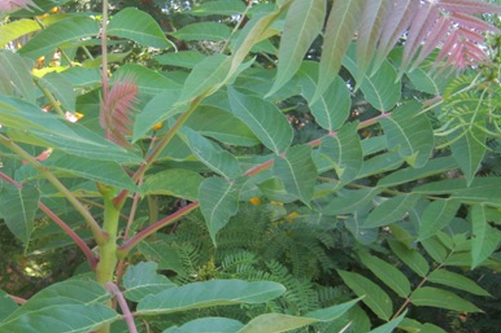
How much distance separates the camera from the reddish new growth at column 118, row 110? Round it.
80 cm
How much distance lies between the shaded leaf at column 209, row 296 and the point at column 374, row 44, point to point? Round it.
20 cm
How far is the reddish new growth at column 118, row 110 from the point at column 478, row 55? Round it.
26 cm
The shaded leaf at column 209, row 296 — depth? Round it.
69 cm
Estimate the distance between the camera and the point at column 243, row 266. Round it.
94 cm
